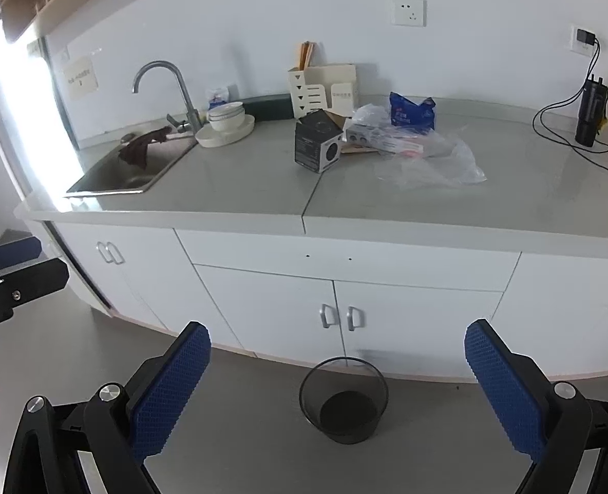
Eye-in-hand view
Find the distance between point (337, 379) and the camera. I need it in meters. 1.056
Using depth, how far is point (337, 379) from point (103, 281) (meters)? 1.069
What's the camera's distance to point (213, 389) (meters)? 1.149
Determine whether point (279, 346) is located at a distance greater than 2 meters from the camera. No
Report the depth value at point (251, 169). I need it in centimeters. 75.2
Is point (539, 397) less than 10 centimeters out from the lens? Yes
